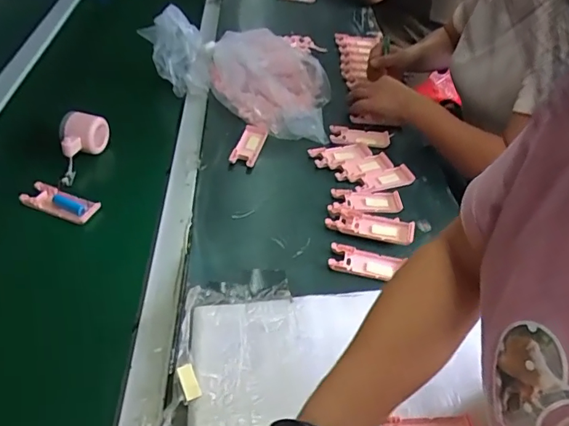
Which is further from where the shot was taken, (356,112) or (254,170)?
(356,112)

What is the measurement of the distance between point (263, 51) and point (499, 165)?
0.641 meters

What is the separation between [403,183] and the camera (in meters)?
0.781

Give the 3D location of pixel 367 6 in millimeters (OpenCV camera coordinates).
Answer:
(225, -558, 1304)

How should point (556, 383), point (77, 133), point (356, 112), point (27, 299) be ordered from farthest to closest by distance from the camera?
point (356, 112) > point (27, 299) > point (77, 133) > point (556, 383)

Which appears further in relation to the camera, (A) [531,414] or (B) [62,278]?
(B) [62,278]

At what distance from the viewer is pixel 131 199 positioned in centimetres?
87.4

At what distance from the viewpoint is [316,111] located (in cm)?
87.1

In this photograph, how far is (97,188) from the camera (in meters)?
0.802

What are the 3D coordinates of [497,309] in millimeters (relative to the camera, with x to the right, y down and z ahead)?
(135, 61, 306)

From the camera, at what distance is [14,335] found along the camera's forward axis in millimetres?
792

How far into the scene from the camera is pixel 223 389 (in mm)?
494

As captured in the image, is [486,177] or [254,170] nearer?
[486,177]

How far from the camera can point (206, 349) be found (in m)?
0.520

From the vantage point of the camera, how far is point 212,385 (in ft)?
1.621

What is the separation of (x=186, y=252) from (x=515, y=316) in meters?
0.437

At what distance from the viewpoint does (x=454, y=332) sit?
383 mm

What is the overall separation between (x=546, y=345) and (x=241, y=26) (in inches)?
51.91

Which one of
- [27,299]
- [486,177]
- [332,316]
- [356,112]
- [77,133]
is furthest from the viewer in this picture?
[356,112]

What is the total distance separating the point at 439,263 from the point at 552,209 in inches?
5.17

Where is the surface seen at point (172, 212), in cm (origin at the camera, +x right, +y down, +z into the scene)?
(-15.5, 0.0, 66.7)

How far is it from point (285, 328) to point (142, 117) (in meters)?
0.570

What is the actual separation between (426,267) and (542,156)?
151 millimetres
